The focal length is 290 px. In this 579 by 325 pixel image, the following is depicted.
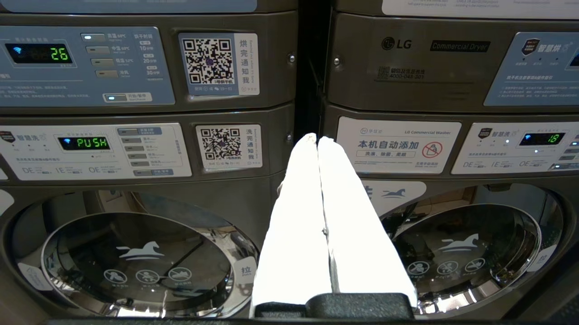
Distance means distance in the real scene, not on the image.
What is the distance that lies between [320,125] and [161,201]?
12.71 inches

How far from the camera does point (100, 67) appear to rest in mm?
376

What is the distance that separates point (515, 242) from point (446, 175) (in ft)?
1.146

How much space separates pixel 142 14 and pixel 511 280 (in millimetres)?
999

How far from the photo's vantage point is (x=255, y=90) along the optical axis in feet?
1.380

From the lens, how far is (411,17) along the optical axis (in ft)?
1.192

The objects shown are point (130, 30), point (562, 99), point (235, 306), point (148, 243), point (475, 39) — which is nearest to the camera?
point (130, 30)

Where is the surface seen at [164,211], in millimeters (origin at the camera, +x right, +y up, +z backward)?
(-239, -88, -564)

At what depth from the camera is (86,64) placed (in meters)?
0.373

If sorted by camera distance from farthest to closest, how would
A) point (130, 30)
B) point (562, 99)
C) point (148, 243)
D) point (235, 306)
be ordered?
point (235, 306) → point (148, 243) → point (562, 99) → point (130, 30)

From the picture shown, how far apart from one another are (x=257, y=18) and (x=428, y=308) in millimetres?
862

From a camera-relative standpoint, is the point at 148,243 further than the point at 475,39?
Yes

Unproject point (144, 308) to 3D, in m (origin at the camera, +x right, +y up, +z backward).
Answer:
(-0.379, -0.376, -0.767)

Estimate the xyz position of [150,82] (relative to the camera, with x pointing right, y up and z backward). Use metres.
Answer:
(-0.185, 0.110, -0.393)

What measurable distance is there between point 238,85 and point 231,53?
44mm

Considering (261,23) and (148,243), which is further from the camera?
(148,243)

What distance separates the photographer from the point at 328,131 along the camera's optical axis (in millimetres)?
489

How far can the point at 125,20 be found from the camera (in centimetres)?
34.6

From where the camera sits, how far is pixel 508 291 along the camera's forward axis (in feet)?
2.689

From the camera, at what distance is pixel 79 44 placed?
1.175ft

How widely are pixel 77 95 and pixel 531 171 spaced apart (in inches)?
28.98

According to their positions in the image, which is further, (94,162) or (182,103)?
(94,162)

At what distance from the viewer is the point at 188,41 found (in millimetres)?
370
